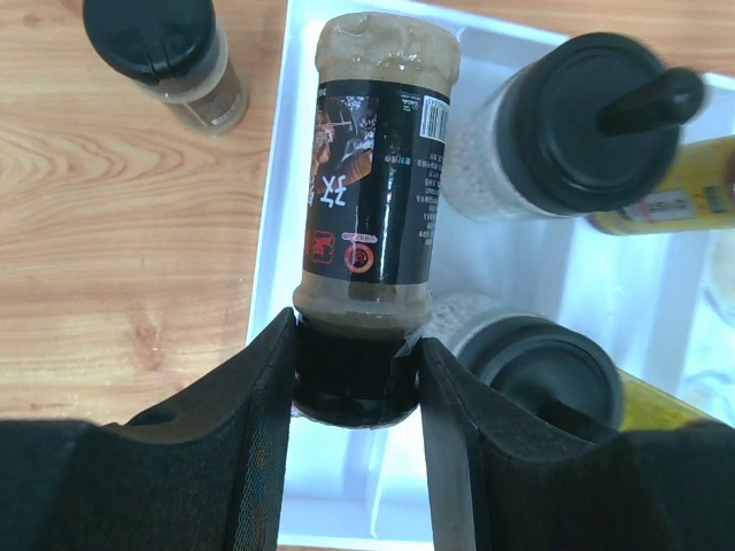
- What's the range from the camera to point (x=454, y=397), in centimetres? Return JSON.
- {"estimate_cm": 9.5}
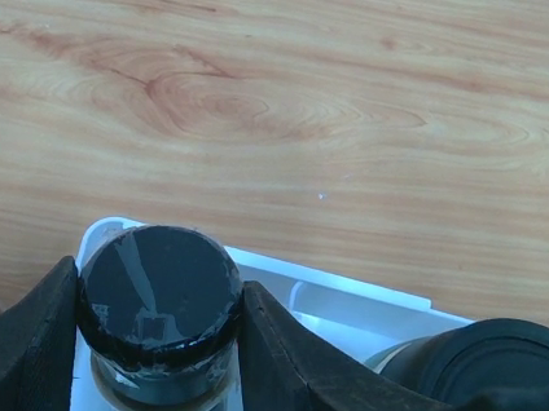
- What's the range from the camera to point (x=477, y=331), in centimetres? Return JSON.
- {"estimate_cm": 14.3}
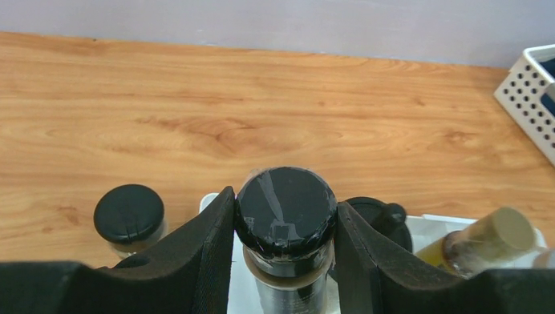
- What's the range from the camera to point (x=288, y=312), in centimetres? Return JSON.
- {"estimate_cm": 16.8}
